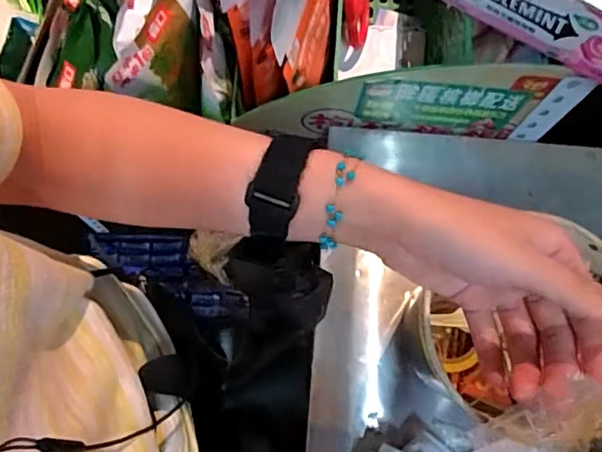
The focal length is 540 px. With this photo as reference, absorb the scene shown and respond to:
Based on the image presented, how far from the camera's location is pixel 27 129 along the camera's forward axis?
0.932 ft

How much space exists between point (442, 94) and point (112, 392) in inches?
13.66

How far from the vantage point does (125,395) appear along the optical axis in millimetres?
315

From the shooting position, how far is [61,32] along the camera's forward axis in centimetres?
61.2

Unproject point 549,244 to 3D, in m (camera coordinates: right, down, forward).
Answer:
(0.120, 0.009, 0.266)

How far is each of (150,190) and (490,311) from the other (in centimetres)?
19.9

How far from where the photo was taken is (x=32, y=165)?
28.6cm

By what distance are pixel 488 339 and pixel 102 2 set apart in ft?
1.749

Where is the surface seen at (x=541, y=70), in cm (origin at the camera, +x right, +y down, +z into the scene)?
(18.2, -11.7, 42.0)

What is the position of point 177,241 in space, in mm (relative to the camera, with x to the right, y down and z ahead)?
(-205, 26, 891)

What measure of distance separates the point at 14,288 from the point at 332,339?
29.3 cm

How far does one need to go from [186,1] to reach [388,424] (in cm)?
42.2

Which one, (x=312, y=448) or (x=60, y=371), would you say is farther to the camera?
(x=312, y=448)

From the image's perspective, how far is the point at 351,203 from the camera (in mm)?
274

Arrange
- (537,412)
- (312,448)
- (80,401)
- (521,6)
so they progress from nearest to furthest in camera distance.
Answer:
(537,412) → (80,401) → (521,6) → (312,448)

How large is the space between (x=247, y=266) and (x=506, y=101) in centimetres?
29.5

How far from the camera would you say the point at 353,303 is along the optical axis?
492mm

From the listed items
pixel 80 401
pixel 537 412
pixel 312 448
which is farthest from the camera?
pixel 312 448

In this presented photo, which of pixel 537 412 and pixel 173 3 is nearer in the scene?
pixel 537 412

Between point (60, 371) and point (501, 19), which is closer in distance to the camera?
point (60, 371)

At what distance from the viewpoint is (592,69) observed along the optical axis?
15.84 inches

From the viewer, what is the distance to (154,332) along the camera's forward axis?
1.360 ft

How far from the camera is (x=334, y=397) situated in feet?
1.514
